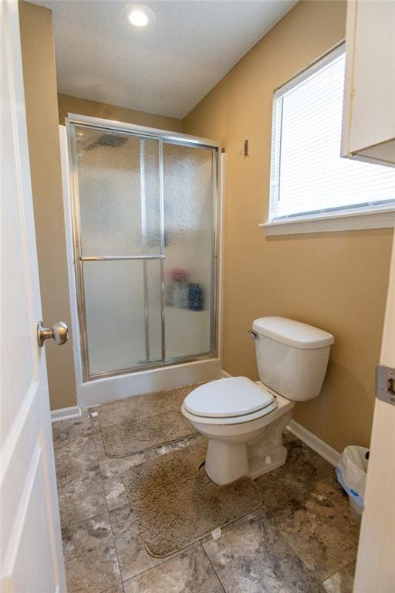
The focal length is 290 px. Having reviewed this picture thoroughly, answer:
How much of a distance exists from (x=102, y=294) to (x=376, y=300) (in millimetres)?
1744

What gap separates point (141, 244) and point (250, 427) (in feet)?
4.98

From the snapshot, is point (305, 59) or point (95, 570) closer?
point (95, 570)

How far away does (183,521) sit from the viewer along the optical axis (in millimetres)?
1217

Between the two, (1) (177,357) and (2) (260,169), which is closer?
(2) (260,169)

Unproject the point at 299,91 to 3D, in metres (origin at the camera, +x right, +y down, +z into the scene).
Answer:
(0.57, -1.13, 1.59)

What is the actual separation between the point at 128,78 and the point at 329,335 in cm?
236

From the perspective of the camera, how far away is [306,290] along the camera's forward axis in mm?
1602

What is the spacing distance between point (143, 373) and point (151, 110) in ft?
7.99

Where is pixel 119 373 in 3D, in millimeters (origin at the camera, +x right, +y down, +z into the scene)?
(-603, 597, 2230)

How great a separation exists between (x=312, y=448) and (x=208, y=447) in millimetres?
641

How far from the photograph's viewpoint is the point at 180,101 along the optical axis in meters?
2.57

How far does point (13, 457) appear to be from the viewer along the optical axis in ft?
1.51

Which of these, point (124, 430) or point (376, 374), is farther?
point (124, 430)

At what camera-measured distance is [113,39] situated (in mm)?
1816

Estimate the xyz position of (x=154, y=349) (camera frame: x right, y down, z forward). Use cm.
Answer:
(-36, 44, 239)

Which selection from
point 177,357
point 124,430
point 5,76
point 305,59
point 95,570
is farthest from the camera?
point 177,357

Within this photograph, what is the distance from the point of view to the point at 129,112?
107 inches

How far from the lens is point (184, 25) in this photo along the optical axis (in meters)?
1.70

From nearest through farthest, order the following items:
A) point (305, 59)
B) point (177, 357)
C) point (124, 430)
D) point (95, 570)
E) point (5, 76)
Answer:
point (5, 76) → point (95, 570) → point (305, 59) → point (124, 430) → point (177, 357)

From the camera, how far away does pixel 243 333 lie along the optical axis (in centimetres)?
222

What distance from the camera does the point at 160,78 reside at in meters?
2.22

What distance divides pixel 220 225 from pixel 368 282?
1.35 meters
